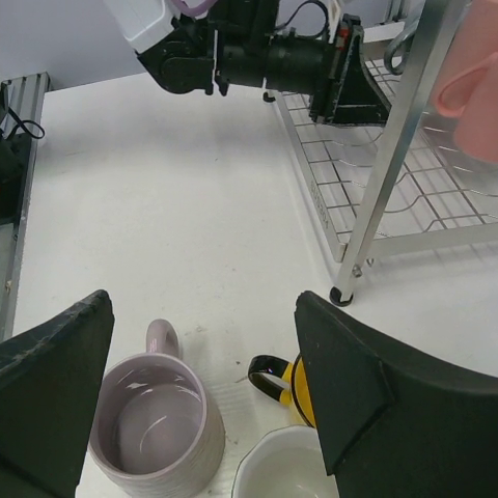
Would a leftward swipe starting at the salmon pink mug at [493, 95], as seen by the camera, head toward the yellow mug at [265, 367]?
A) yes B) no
A)
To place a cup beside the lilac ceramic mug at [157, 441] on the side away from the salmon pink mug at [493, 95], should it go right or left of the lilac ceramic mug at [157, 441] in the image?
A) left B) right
A)
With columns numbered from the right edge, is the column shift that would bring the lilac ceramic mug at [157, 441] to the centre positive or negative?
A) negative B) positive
A)
